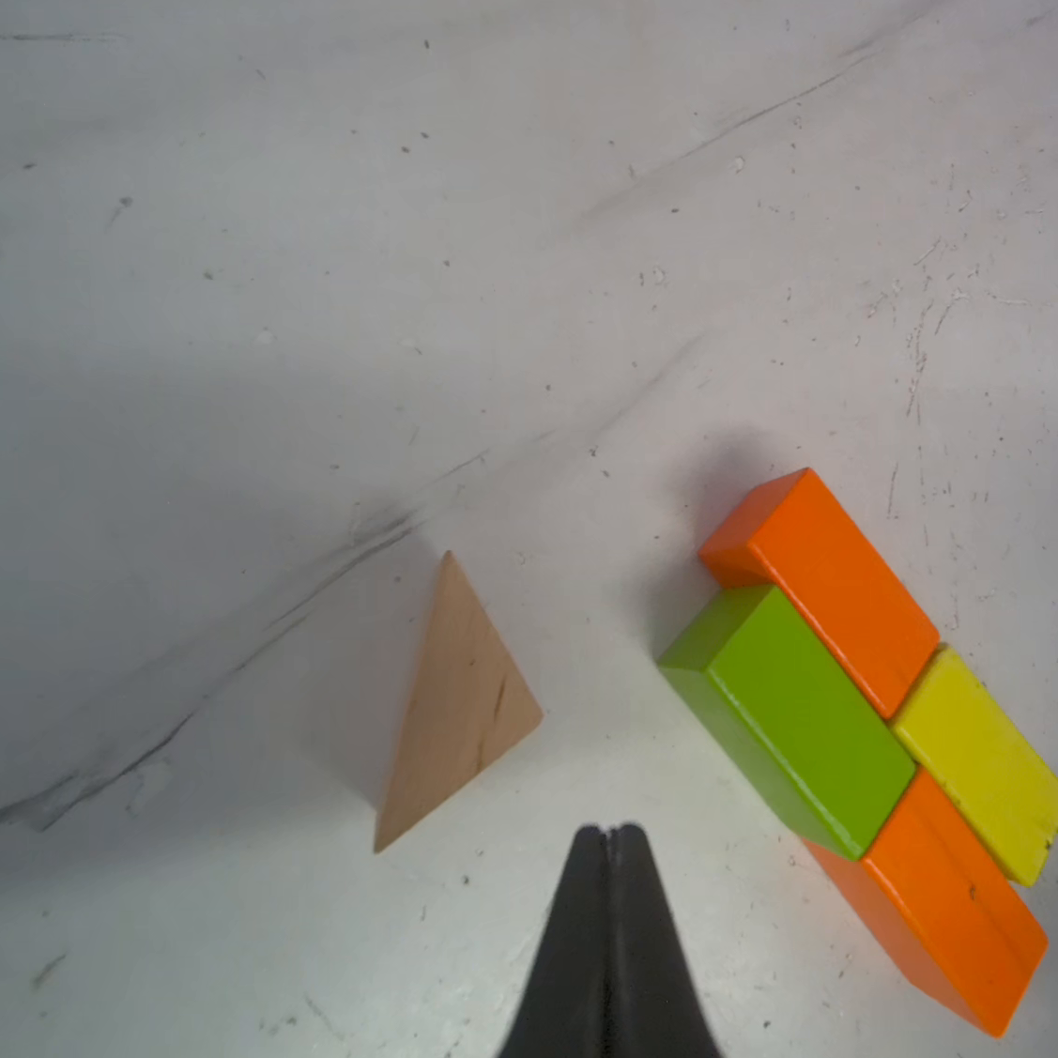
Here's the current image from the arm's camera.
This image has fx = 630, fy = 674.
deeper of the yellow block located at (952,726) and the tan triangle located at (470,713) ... The yellow block.
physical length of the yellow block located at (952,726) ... 6.0 centimetres.
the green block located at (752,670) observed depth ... 15.5 centimetres.
